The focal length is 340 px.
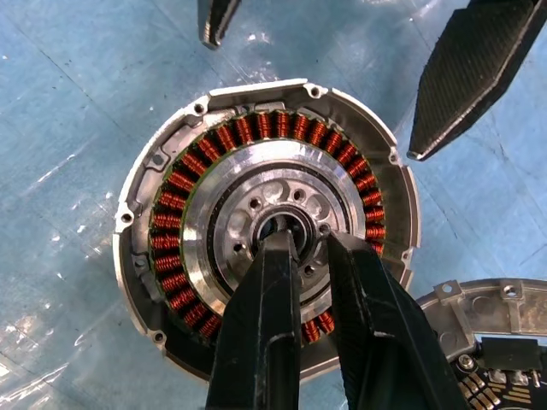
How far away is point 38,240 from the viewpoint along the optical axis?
0.12 meters

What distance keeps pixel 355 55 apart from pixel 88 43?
0.10m

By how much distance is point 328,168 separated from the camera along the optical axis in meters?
0.11

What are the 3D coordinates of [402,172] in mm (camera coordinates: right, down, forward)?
(43, -11, 107)

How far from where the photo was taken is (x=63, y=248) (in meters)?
0.12

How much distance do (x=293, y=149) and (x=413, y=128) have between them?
0.139 feet

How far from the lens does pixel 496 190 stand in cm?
18.5

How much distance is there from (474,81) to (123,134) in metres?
0.12

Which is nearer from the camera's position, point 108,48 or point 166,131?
point 166,131

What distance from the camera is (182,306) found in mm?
100

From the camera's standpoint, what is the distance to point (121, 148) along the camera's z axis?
0.12 metres

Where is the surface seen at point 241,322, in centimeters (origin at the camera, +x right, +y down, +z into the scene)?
(-0.5, 2.1, 6.3)

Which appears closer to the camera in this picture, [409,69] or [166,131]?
[166,131]

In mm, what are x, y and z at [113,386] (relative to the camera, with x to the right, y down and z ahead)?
(-60, 69, 129)

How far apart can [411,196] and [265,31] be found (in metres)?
0.08

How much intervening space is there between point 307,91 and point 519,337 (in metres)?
0.09

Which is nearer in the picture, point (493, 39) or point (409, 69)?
point (493, 39)

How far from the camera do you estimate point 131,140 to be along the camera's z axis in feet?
0.39

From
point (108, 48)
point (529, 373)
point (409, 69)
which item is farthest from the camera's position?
point (409, 69)

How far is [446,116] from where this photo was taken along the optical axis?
0.10m

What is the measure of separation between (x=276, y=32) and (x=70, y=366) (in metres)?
0.15

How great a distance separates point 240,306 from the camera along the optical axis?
0.07 metres

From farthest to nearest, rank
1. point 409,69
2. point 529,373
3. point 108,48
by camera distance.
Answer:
point 409,69 > point 108,48 > point 529,373
